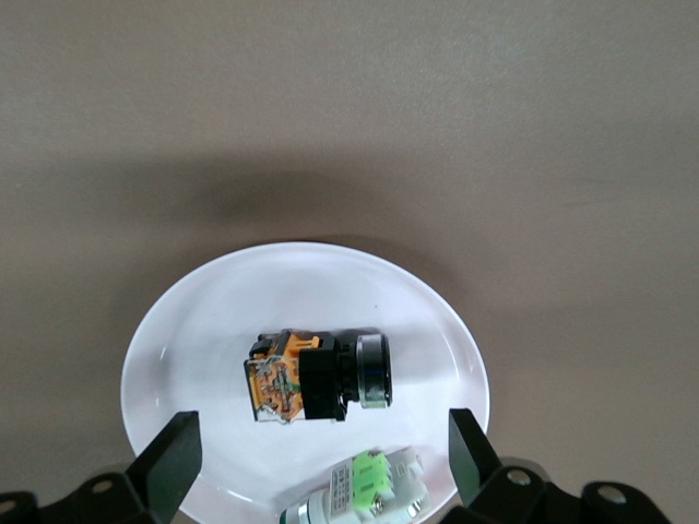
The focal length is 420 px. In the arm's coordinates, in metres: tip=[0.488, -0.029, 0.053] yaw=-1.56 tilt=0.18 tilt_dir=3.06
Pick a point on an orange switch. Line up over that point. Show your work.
Orange switch: at (317, 376)
Where the gripper would land: (328, 375)
Error right in the picture ≈ -0.005 m
Error up in the picture ≈ -0.001 m
Picture right, in the arm's axes = (cos(yaw), sin(yaw)) = (cos(-1.56), sin(-1.56)) = (0.011, -1.000)
Picture up, in the arm's axes = (-sin(yaw), cos(yaw)) = (1.000, 0.011)
Move = error right × picture right + error up × picture up = -0.005 × (0.011, -1.000) + (-0.001) × (1.000, 0.011) = (-0.001, 0.005) m
Goal = tip + move = (0.488, -0.029) + (-0.001, 0.005) = (0.487, -0.024) m
Length of the move = √((-0.001)² + 0.005²) = 0.005 m
Lined up already (within 0.02 m)? 0.005 < 0.02, so yes
